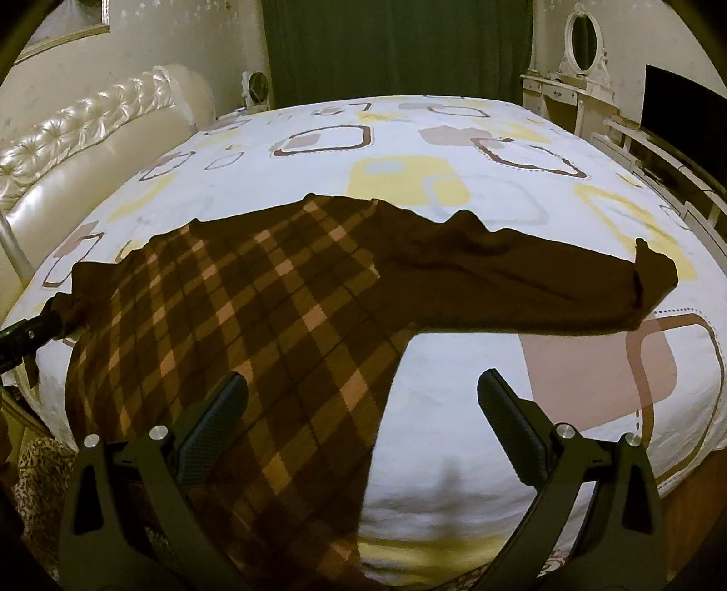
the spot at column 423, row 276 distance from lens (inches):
9.0
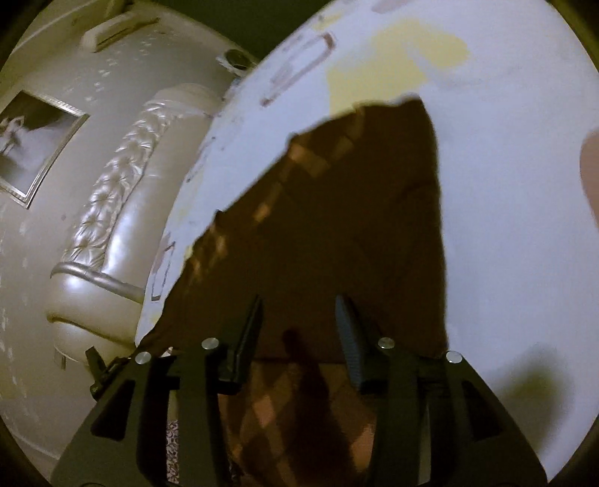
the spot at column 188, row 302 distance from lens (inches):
12.4
